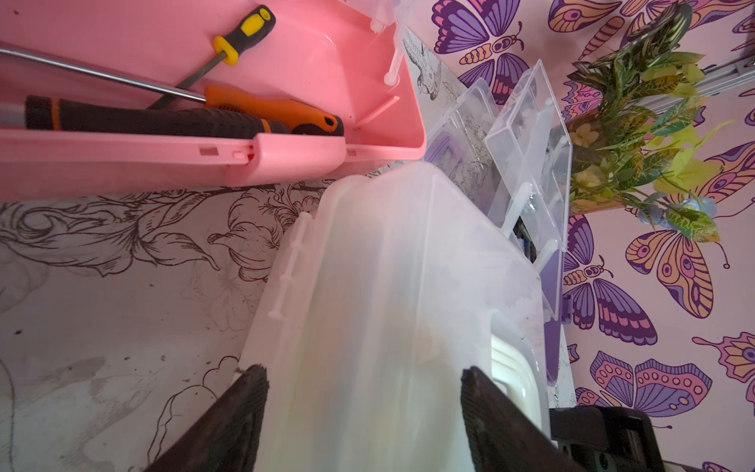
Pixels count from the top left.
[INFO] required lateral move for the pink rectangular plastic toolbox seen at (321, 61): left
[INFO] lateral and vertical fingertip move to the black-and-yellow handle seen at (258, 23): 7.9 centimetres left / 12.8 centimetres up
[INFO] remaining stroke from the fingertips to the black-and-yellow handle seen at (258, 23): 17.7 centimetres
[INFO] end effector to the pink rectangular plastic toolbox axial: 23.1 centimetres
